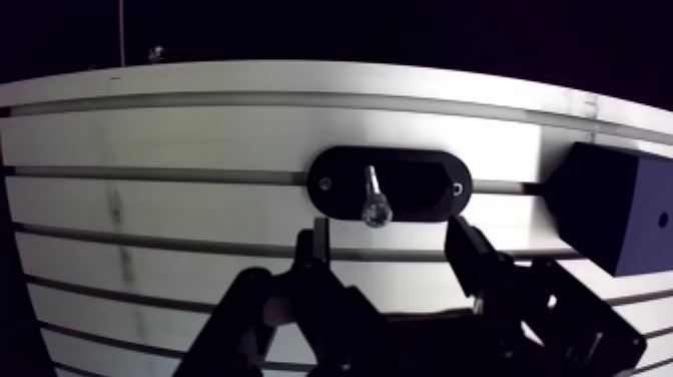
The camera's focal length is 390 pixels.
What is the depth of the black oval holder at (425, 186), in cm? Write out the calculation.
True size ≈ 10.5 cm
Edge pixels: (305, 184), (472, 191)
Size in the image = sqrt((472 - 305)^2 + (191 - 184)^2) = 167 px
Distance from the camera = focal length * true size / size in the image = 390 * 10.5 / 167 = 24.5 cm
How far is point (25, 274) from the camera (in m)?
0.270
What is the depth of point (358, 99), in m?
0.235
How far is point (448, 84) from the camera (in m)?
0.225
